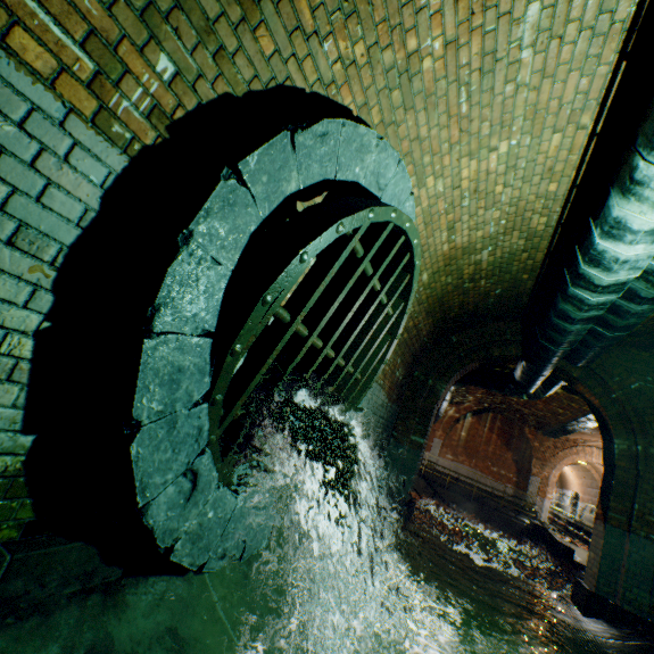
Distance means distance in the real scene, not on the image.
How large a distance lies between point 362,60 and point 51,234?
6.91ft

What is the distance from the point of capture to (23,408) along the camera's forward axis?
1468mm

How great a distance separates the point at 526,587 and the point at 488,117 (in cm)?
823

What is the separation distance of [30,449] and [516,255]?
576 centimetres

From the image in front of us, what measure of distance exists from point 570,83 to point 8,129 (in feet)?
12.2

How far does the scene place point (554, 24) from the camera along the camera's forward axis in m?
2.48

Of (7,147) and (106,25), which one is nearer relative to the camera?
(7,147)

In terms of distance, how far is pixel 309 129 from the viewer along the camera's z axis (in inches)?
79.4

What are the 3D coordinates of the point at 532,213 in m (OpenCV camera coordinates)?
(2.52, -1.40, 4.42)

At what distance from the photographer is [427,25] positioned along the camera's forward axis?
2327 millimetres

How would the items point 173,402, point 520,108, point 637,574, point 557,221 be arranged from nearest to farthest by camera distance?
point 173,402 → point 520,108 → point 557,221 → point 637,574

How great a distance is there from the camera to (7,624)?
147 centimetres

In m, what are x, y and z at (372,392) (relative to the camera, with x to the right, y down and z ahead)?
(0.72, 1.04, 5.87)

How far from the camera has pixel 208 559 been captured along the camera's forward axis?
2.40 meters

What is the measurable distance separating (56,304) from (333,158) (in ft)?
5.65

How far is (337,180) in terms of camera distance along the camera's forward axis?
2423mm

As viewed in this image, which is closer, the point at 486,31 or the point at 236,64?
the point at 236,64

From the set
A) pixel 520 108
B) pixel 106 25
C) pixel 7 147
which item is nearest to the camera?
pixel 7 147

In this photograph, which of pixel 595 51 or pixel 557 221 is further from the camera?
pixel 557 221

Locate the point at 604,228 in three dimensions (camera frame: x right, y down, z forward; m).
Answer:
(2.38, -0.85, 3.11)

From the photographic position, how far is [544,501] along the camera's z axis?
18.9 metres

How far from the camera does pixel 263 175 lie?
186cm

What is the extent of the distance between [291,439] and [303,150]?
2.44 meters
